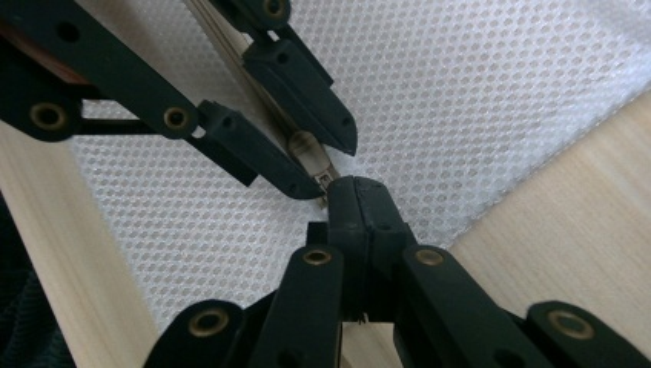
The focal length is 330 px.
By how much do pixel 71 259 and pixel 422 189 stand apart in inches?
5.43

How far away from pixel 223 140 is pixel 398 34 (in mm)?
84

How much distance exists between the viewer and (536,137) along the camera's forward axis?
0.112 m

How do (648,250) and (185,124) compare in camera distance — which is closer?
(185,124)

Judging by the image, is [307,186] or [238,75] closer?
[307,186]

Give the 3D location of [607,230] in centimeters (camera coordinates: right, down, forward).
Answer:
(9.0, 1.5, 10.6)

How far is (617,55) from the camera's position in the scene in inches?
4.40

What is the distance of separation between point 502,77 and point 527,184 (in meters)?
0.039

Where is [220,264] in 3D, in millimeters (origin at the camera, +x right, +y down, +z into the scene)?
(-38, 30, 122)

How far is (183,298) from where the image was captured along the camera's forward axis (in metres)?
0.121

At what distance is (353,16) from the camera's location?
13.1cm

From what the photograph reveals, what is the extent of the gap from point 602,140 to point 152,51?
0.571ft

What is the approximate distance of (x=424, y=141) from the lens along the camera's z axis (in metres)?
0.118

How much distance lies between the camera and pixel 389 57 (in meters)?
0.126

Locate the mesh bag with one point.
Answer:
(475, 98)

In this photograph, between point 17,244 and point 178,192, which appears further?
point 17,244

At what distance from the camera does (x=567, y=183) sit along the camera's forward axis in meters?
0.110

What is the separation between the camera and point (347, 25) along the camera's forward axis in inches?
5.14
